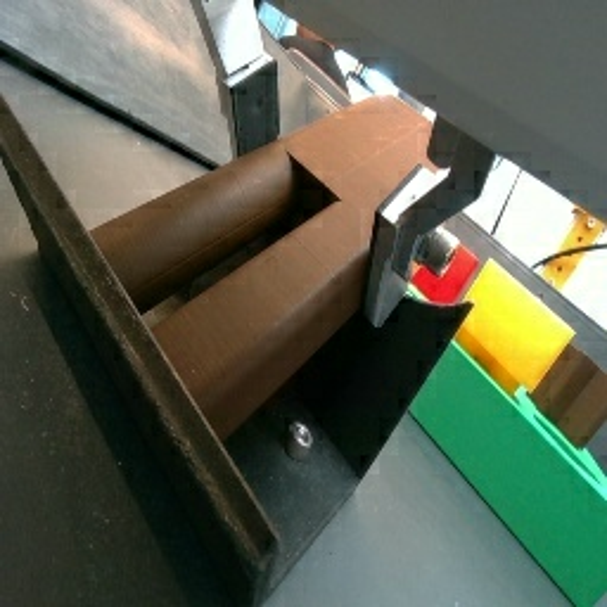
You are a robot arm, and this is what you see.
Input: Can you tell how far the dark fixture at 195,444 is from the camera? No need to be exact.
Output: Roughly 6 cm from the viewpoint.
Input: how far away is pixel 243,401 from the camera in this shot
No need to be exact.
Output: It's about 10 cm away.
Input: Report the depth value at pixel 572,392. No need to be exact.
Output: It's roughly 30 cm from the lens.
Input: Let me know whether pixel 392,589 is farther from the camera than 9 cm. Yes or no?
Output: Yes
